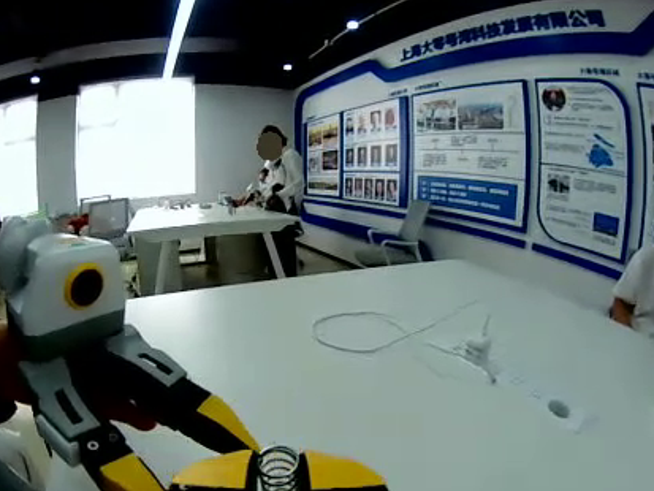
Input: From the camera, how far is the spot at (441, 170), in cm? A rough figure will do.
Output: around 267 cm
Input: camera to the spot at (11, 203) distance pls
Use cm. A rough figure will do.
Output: around 306 cm
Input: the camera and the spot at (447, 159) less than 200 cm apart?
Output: no
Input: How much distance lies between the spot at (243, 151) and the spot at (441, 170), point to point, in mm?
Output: around 3032 mm
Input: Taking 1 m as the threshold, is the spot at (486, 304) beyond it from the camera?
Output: no
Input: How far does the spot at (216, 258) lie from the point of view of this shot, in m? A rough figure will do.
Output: around 3.57 m
